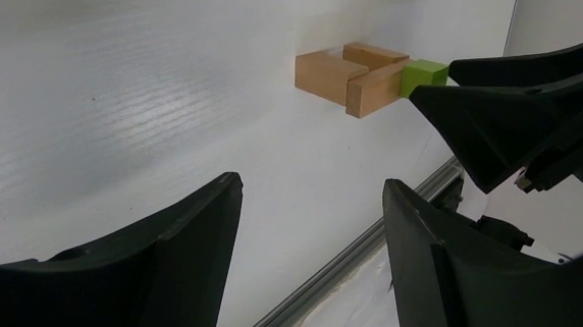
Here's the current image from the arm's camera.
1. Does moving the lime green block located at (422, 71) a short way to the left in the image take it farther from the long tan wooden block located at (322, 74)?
no
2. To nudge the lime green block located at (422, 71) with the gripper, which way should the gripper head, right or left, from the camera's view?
right
